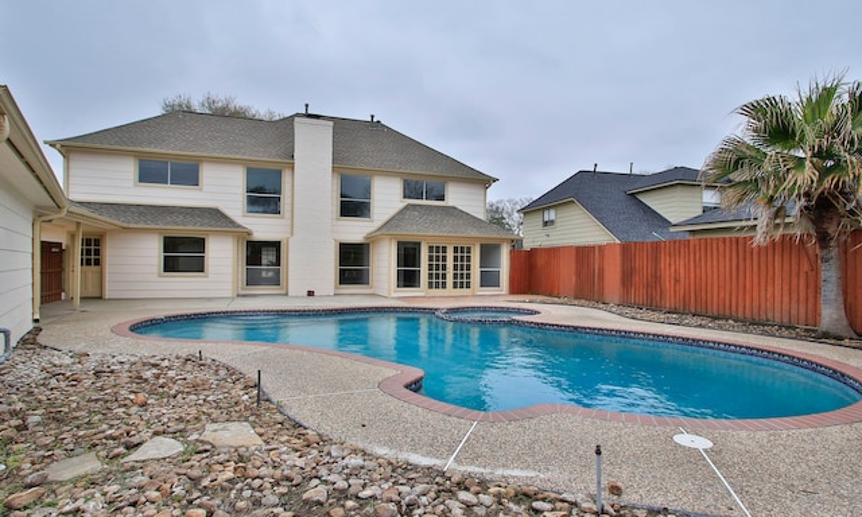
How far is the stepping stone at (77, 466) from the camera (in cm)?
297.5
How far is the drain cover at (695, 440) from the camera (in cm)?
352.1
